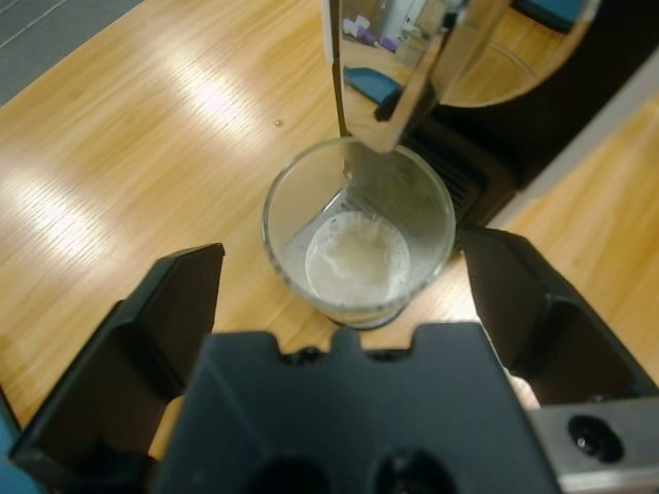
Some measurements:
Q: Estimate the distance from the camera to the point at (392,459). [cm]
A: The point at (392,459) lies at roughly 4.0 centimeters from the camera.
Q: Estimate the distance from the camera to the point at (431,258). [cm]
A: The point at (431,258) lies at roughly 11.8 centimeters from the camera.
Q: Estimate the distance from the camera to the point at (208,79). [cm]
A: The point at (208,79) lies at roughly 27.4 centimeters from the camera.
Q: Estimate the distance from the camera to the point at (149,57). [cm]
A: The point at (149,57) lies at roughly 28.5 centimeters from the camera.
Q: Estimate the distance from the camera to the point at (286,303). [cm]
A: The point at (286,303) lies at roughly 21.4 centimeters from the camera.
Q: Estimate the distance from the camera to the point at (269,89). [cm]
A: The point at (269,89) lies at roughly 26.9 centimeters from the camera.
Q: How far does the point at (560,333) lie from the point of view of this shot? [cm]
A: The distance from the camera to the point at (560,333) comes out to 7.4 centimeters.
